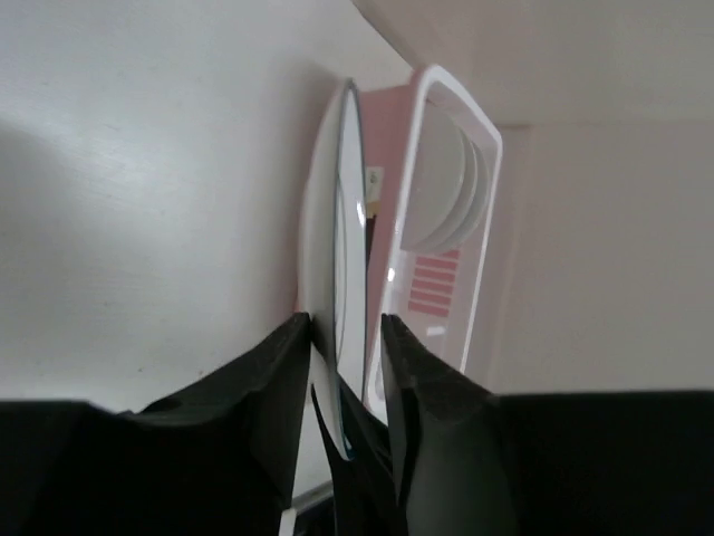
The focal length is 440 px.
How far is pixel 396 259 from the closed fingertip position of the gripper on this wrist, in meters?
0.331

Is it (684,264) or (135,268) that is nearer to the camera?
(135,268)

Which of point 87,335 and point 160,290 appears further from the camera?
point 160,290

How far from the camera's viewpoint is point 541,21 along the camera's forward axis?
0.561 metres

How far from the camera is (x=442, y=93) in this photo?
0.537 meters

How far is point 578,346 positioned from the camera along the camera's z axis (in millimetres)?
823

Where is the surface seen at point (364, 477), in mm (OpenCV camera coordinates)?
(2, 91, 195)

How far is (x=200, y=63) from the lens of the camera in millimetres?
409

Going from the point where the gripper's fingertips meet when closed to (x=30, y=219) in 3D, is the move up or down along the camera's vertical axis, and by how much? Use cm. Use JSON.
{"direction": "up", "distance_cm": 5.6}

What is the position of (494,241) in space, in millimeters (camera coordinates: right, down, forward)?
(285, -69, 925)

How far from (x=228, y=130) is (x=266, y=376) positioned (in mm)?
412

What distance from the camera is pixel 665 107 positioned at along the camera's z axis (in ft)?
2.371

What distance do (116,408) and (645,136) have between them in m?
0.921

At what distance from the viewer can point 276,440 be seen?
87mm

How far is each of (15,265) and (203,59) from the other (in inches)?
9.56

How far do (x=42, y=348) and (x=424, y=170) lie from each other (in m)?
0.402

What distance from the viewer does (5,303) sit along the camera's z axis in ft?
1.016

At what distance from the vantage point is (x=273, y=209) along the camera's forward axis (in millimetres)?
517

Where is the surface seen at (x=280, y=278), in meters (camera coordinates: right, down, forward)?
(-0.099, 0.005, 0.543)

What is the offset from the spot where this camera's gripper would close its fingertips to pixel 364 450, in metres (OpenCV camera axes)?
(0.008, 0.064, 0.049)

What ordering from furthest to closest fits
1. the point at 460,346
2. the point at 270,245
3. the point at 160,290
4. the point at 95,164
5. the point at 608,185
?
1. the point at 608,185
2. the point at 460,346
3. the point at 270,245
4. the point at 160,290
5. the point at 95,164

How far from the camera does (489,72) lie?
2.349ft

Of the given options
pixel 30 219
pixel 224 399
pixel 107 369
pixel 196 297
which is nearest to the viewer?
pixel 224 399

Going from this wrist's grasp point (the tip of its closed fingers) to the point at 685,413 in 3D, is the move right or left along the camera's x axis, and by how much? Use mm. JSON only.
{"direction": "right", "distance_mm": 31}

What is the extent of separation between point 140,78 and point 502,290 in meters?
0.754

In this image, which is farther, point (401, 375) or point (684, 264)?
point (684, 264)

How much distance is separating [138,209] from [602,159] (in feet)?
2.657
